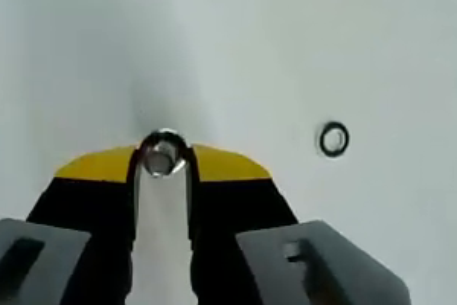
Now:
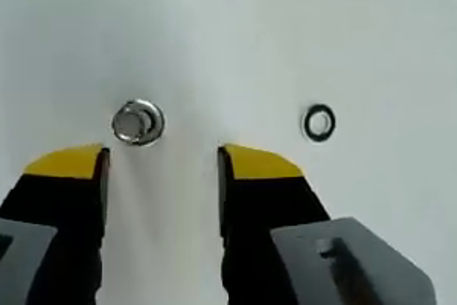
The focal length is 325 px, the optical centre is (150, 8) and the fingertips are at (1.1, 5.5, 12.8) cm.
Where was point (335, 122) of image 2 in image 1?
[348, 138]
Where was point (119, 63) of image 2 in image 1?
[138, 90]
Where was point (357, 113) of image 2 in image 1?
[368, 127]
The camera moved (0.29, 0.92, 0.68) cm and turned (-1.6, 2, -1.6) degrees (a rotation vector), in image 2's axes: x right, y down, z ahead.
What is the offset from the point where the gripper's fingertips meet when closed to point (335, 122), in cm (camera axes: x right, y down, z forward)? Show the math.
Match in image 1: (348, 138)
Lens distortion: too large to triangulate
Depth by eye ≈ 13.5 cm
Right of the camera ≈ 9.1 cm
Down from the camera ≈ 5.7 cm
From the fingertips = (right, down, depth) − fingertips = (9.1, 5.7, 13.5) − (1.1, 5.5, 12.8) = (8.0, 0.2, 0.7) cm
Between the fingers? no
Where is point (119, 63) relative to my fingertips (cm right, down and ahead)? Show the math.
Match in image 1: (138, 90)
Lens distortion: small
With the camera's turn undone = (138, 90) rotated by (1.6, -2, 1.6) degrees = (125, 80)
Disparity in y = 80 − 63 = 17 px
Pixels from centre = 80 − 8 = 72 px
Depth = (focal length × move down − pixels from centre × move ahead) ÷ disparity = (325 × 0.92 − 72 × 0.68) ÷ 17 = (299 − 48.96) ÷ 17 = 250.04 ÷ 17 = 14.7 cm
Right of the camera = (x − centre x) × depth ÷ focal length = (119 − 150) × 14.7 ÷ 325 = -1.4 cm
Down from the camera = (y − centre y) × depth ÷ focal length = (63 − 8) × 14.7 ÷ 325 = 2.5 cm
From the fingertips = (right, down, depth) − fingertips = (-1.4, 2.5, 14.7) − (1.1, 5.5, 12.8) = (-2.5, -3.0, 1.9) cm
Between the fingers? no
